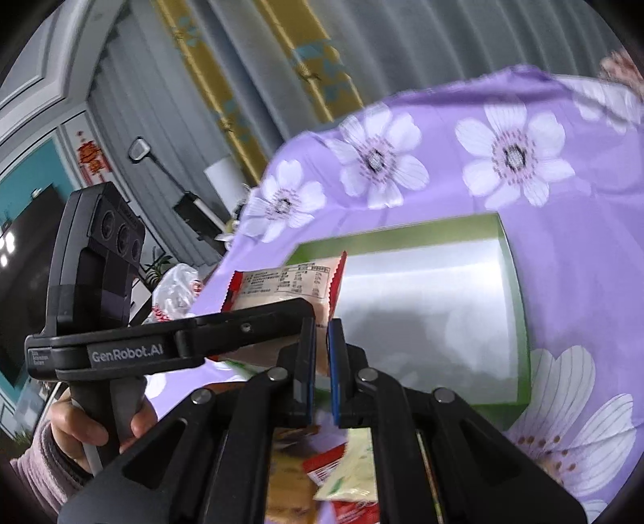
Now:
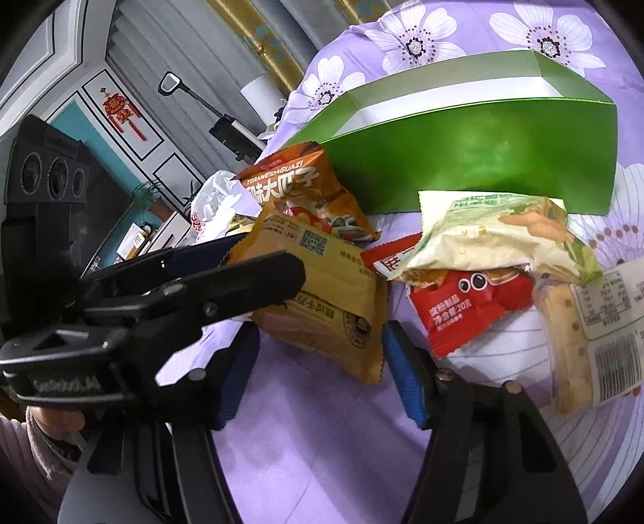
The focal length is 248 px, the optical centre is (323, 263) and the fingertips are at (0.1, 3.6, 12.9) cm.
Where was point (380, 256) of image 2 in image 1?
[314, 466]
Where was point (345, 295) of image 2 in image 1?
[289, 498]
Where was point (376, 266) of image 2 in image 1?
[311, 476]
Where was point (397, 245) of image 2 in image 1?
[327, 457]
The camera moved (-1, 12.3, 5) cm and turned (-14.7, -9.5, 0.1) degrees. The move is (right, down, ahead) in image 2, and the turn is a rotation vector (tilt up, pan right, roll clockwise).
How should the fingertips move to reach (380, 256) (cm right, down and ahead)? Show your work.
Same point in image 1: (314, 466)
Lens distortion: too large to triangulate
Depth: about 13.1 cm
Right of the camera = (x - centre x) * depth / focal length = (380 - 323) * 13.1 / 248 = 3.0 cm
Down from the camera = (y - centre y) * depth / focal length = (256 - 263) * 13.1 / 248 = -0.4 cm
Offset = (right, down, depth) - fingertips = (3.0, -0.4, 13.1) - (0.1, 3.6, 12.9) = (2.9, -4.0, 0.2) cm
Between the fingers? no
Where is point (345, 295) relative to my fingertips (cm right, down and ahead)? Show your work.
Same point in image 1: (289, 498)
Lens distortion: too large to triangulate
Depth: about 11.3 cm
Right of the camera = (x - centre x) * depth / focal length = (345 - 323) * 11.3 / 248 = 1.0 cm
Down from the camera = (y - centre y) * depth / focal length = (295 - 263) * 11.3 / 248 = 1.5 cm
Offset = (right, down, depth) - fingertips = (1.0, 1.5, 11.3) - (0.1, 3.6, 12.9) = (0.9, -2.1, -1.6) cm
Between the fingers? no
